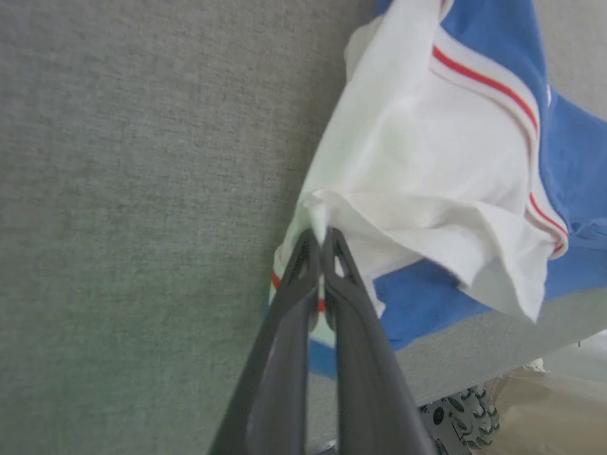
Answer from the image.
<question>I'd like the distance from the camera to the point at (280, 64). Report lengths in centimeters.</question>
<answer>10.9</answer>
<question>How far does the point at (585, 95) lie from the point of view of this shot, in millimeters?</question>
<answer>257</answer>
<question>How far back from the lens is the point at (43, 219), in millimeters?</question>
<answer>81</answer>
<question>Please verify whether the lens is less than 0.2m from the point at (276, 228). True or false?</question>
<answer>True.</answer>
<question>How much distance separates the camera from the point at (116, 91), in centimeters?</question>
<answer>8.6</answer>
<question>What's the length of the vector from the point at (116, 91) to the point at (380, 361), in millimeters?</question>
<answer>98</answer>
